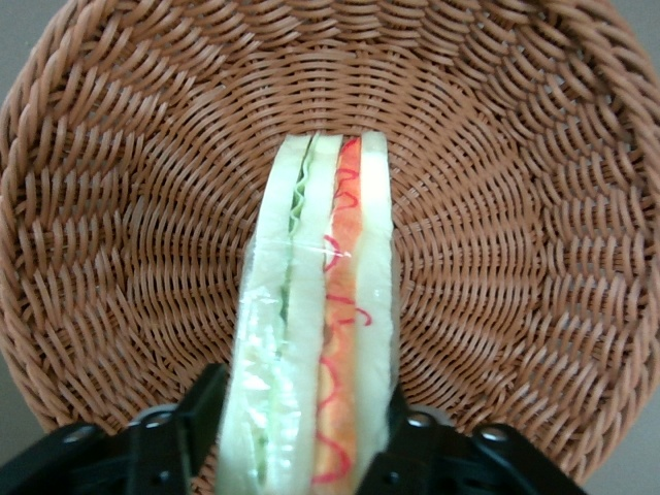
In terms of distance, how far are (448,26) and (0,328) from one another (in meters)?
0.23

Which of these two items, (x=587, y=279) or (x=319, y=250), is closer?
(x=319, y=250)

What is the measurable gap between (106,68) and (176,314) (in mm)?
120

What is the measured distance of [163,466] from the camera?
87 millimetres

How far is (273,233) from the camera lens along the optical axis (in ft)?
0.47

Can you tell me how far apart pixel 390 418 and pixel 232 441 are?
0.05 m

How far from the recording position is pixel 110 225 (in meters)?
0.20

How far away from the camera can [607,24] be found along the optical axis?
0.15 metres

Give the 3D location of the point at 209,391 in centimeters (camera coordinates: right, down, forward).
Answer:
(-4.2, 4.8, 13.8)

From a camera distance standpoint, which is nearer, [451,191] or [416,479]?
[416,479]

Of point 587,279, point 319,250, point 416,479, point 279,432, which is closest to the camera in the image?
point 416,479

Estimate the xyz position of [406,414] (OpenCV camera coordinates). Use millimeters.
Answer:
(22, 48, 118)

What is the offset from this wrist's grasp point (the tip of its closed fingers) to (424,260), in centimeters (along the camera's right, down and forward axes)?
(6.0, -4.8, 4.8)

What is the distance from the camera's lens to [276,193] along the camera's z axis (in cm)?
15.4

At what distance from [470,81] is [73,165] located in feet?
0.62

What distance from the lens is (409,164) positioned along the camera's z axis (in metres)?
0.20

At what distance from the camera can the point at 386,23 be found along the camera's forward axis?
18.2cm

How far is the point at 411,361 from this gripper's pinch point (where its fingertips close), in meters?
0.08

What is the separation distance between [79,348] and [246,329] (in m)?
0.12

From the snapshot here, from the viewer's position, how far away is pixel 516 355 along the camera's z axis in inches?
8.48

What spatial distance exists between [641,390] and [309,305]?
15.4 cm

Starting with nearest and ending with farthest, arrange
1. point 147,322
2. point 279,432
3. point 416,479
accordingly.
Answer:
1. point 416,479
2. point 279,432
3. point 147,322

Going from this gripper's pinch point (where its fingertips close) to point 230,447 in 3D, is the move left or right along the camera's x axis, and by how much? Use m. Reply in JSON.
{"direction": "left", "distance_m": 0.017}

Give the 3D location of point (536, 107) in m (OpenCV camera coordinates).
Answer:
(0.092, -0.066, 0.180)

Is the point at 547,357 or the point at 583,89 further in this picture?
the point at 547,357

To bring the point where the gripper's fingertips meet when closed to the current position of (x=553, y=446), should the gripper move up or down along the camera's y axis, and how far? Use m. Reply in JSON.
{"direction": "down", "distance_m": 0.038}

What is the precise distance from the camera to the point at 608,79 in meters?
0.15
